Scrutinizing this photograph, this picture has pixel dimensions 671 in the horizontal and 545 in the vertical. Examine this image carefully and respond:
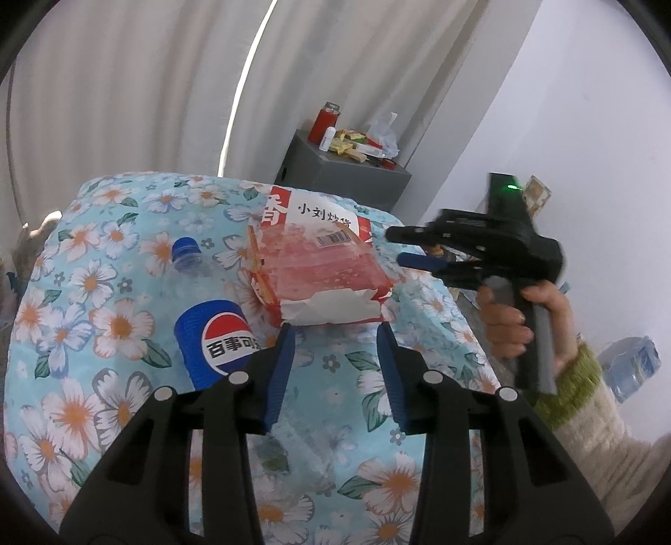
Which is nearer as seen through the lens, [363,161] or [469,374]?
[469,374]

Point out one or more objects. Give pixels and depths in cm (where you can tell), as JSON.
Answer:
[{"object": "empty Pepsi bottle", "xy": [213, 339], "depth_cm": 14.9}, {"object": "floral blue cloth", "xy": [105, 272]}, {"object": "grey cabinet", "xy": [336, 175], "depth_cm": 96.9}]

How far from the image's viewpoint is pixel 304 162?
0.98m

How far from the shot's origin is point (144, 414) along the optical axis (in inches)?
2.02

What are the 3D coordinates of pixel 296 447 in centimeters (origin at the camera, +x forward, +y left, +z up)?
(16.5, 3.2, -14.3)

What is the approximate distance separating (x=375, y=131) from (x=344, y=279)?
1.16 m

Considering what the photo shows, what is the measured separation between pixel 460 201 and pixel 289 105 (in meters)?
1.11

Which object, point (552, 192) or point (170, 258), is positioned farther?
point (552, 192)

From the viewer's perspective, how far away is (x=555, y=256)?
0.16 meters

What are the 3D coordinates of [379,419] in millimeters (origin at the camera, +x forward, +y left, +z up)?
(206, -39, -142)

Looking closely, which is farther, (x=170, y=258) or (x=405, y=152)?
(x=405, y=152)

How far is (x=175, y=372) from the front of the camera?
166 mm

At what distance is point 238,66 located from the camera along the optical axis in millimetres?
649

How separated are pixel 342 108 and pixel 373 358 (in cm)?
121.0

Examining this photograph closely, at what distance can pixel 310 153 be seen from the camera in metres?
0.94

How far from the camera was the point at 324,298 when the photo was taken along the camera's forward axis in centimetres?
22.3

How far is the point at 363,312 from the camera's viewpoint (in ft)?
0.79

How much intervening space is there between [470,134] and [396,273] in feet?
3.56
